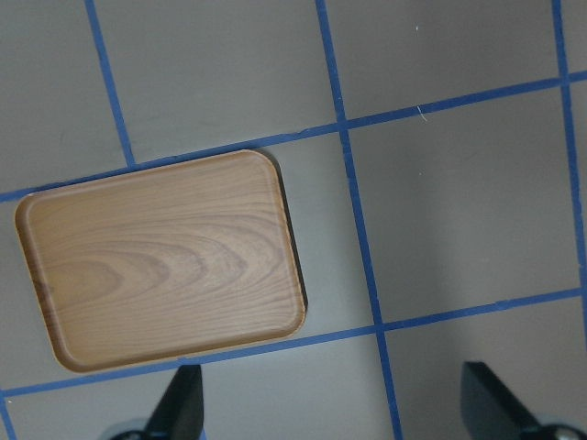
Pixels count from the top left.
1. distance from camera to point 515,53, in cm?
45.3 cm
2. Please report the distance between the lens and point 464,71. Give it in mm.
457 mm
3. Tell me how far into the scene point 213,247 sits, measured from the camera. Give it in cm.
49.3 cm
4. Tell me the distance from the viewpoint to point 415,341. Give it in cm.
50.7 cm
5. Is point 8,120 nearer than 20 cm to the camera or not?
nope
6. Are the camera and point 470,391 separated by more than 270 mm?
nope
